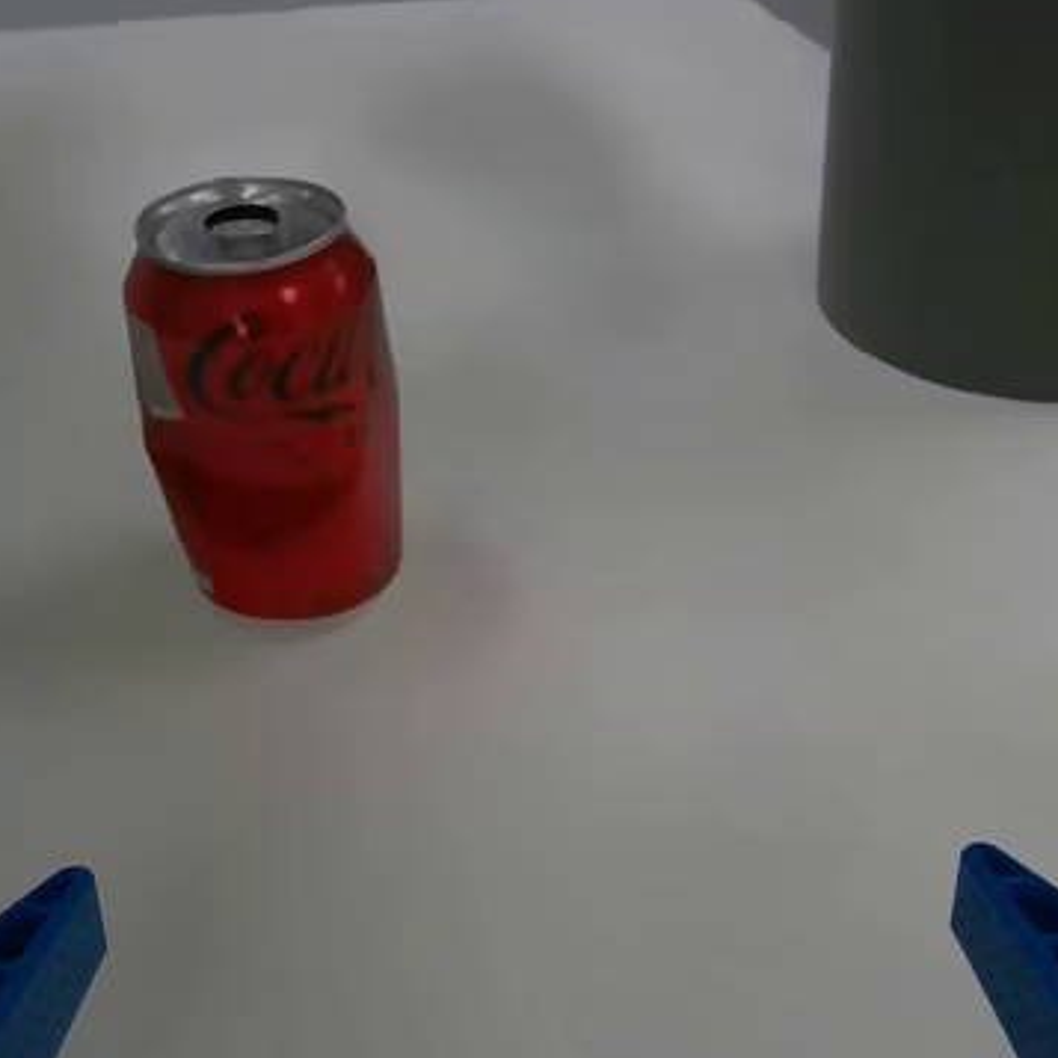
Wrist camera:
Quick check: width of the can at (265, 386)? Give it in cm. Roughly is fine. 7 centimeters.
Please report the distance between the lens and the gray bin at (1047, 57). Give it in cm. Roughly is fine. 38 centimeters.
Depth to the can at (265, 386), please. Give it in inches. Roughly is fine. 12 inches.
